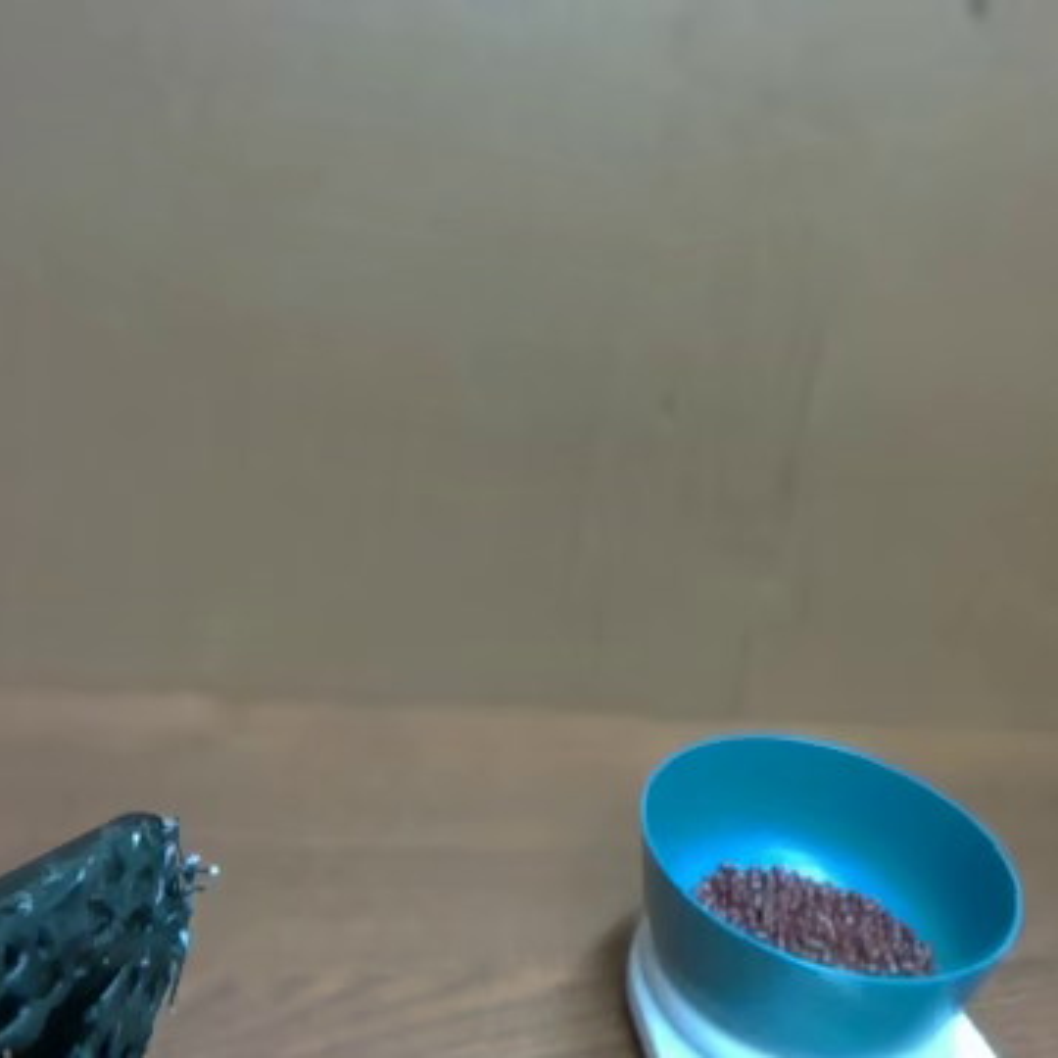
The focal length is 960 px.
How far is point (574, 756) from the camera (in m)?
0.645
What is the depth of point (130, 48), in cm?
51.0
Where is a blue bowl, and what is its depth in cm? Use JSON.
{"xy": [756, 797], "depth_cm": 49.6}
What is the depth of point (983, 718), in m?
0.799
